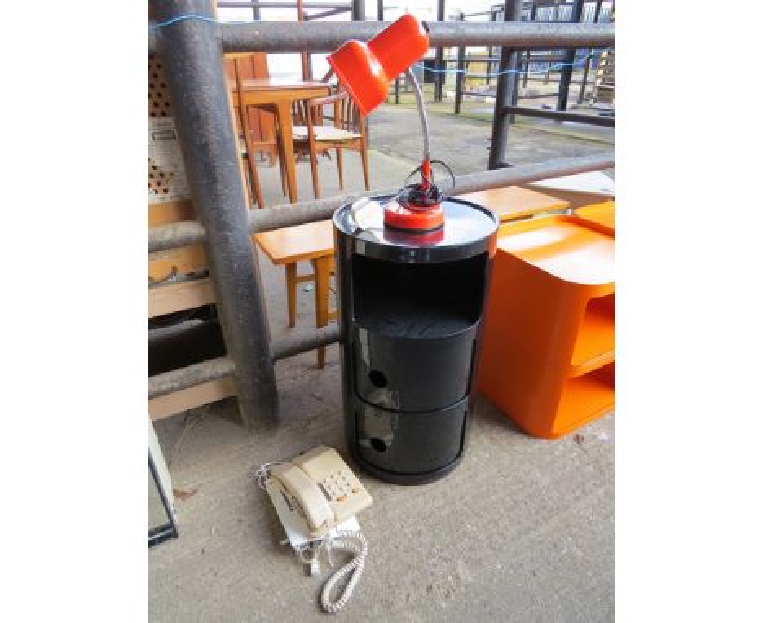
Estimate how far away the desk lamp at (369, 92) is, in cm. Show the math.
Edge pixels: (374, 35), (440, 227)
Real size ≈ 31.4 cm
Size in pixels = √((440 − 374)² + (227 − 35)²) = 203 px
Focal length ≈ 460 px
Distance from the camera = focal length × real size / size in pixels = 460 × 31.4 / 203 = 71.2 cm
